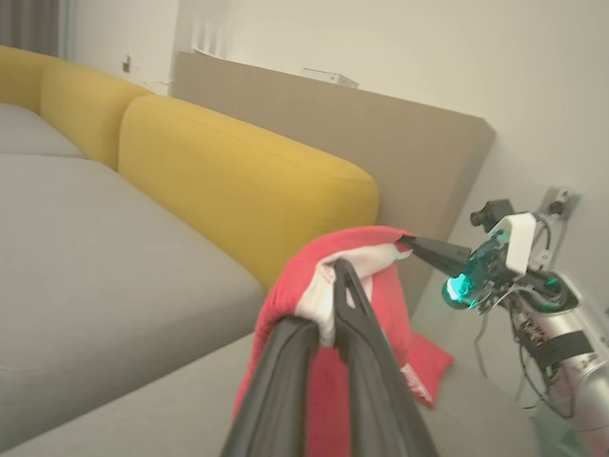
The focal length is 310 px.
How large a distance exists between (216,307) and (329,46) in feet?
4.02

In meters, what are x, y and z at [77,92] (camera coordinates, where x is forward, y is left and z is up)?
(1.612, 1.140, 0.682)

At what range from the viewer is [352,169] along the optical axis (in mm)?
853

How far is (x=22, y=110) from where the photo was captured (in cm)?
190.1

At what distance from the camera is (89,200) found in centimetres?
92.7

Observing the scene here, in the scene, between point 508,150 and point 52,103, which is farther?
point 52,103

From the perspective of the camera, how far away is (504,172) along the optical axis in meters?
0.98

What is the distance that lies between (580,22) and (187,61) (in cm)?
160.7

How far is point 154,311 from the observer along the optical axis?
1.970ft

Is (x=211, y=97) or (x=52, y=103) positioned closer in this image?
(x=211, y=97)

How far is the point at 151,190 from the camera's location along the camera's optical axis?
4.078 ft

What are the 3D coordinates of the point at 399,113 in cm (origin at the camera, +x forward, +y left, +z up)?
(92.8, -28.8, 34.5)

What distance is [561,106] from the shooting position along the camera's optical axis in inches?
34.34

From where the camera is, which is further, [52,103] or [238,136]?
[52,103]

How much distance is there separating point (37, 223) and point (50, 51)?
9.987 ft

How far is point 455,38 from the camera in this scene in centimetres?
104.7

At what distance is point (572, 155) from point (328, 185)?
2.473ft

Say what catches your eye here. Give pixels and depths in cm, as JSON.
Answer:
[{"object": "mustard-yellow padded backrest blocks", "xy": [235, 177], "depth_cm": 93.1}]
